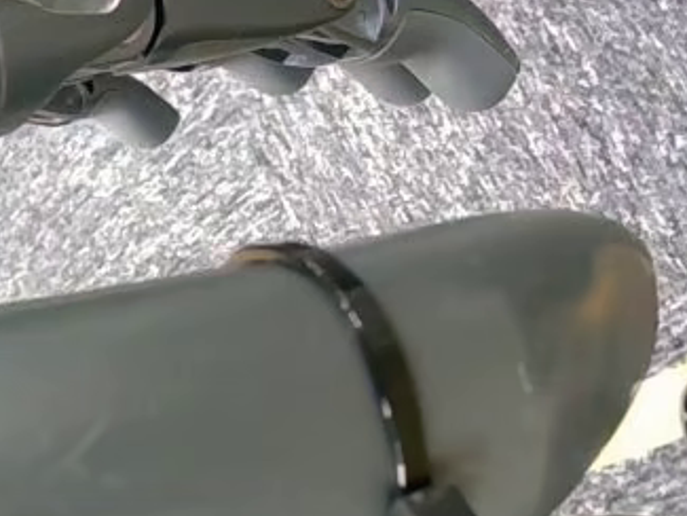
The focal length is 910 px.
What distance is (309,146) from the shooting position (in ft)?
2.779

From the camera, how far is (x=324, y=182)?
33.23 inches

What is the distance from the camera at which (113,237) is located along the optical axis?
3.329ft

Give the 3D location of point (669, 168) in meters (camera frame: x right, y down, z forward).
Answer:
(0.229, -0.062, 0.667)

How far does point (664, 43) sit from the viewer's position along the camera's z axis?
0.658m

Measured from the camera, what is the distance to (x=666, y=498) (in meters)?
0.695

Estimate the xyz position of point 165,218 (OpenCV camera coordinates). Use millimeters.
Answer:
(-190, -40, 964)

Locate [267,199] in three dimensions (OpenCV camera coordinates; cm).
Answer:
(-7.5, -5.5, 88.3)

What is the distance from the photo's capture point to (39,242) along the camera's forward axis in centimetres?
109.2

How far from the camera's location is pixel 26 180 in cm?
108.9

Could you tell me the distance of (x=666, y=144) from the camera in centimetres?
66.6

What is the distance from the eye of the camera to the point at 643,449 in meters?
0.700
